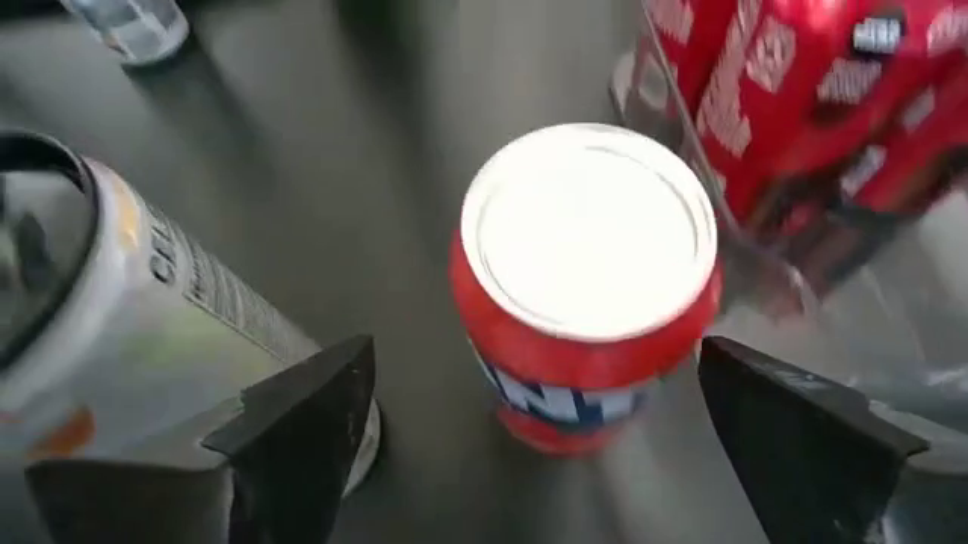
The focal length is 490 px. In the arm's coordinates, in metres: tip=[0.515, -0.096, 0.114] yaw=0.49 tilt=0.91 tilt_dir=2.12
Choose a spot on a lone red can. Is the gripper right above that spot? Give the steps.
Lone red can: pixel (587, 280)
Going straight down, the gripper lands at: (539, 358)
Error right in the image ≈ 0.010 m
Error up in the image ≈ 0.010 m
Image right, in the arm's axes = (cos(yaw), sin(yaw)) = (cos(0.49), sin(0.49)) = (0.882, 0.471)
Image up, in the arm's axes = (-sin(yaw), cos(yaw)) = (-0.471, 0.882)
Move = error right × image right + error up × image up = 0.010 × (0.882, 0.471) + 0.010 × (-0.471, 0.882) = (0.004, 0.014) m
Goal = tip + move = (0.515, -0.096) + (0.004, 0.014) = (0.519, -0.082) m
Distance to move = √(0.004² + 0.014²) = 0.015 m
Lined up (within 0.02 m)? 0.015 < 0.02, so yes
